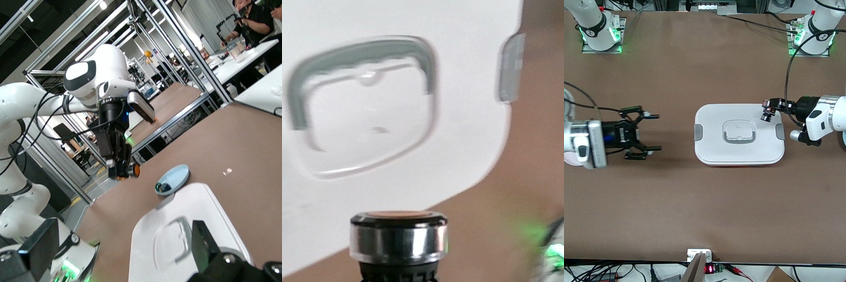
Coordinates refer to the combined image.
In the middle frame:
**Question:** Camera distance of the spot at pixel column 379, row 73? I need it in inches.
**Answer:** 11.6in

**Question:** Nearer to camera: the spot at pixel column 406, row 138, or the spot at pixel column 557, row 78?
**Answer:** the spot at pixel column 406, row 138

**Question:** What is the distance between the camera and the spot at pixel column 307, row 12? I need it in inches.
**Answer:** 9.6in

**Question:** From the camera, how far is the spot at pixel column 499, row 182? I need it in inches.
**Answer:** 28.2in

